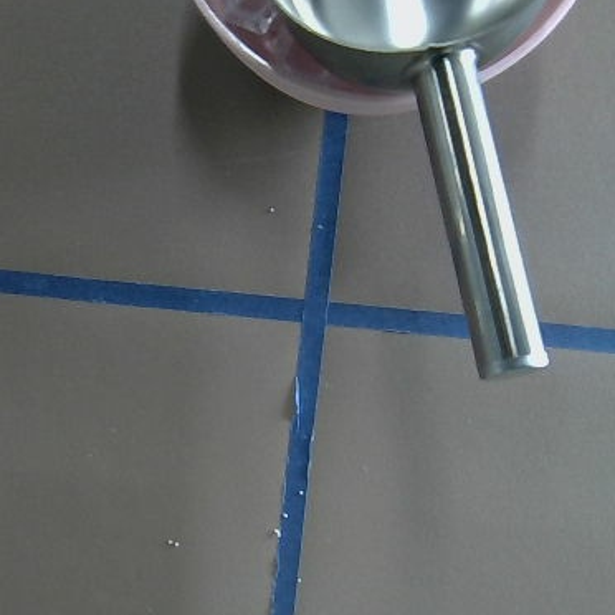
From this photo, how wide is the metal handle at (485, 245)?
1.7 cm
Give the true size of the metal handle at (485, 245) along its longest axis.
A: 9.5 cm B: 4.5 cm
A
